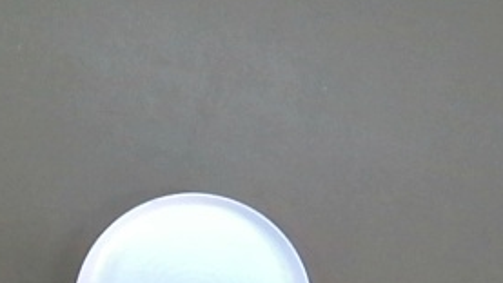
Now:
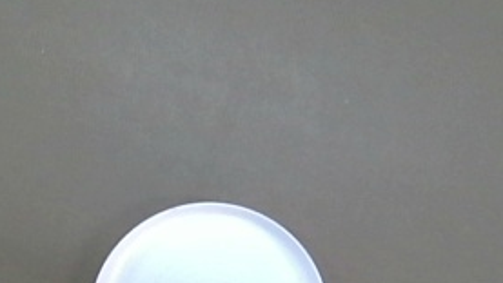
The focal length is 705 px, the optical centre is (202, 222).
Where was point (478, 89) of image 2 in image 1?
[457, 73]
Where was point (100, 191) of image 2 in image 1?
[81, 185]
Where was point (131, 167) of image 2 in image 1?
[112, 160]
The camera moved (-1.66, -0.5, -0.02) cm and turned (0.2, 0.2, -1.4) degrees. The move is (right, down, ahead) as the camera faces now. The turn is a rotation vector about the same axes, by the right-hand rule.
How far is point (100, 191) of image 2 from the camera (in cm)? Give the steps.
Same point in image 1: (81, 185)
Lens distortion: small
With the camera's turn undone = (81, 185) rotated by (-0.2, -0.2, 1.4) degrees = (79, 184)
Shift in x = 79 - 100 = -21 px
Pixels from centre = 79 - 202 = -123 px
Depth = (focal length · move right - pixels from centre · move ahead) / shift = (705 · (-1.66) - (-123) · (-0.02)) / (-21) = (-1170.3 - 2.46) / (-21) = -1172.76 / (-21) = 55.8 cm
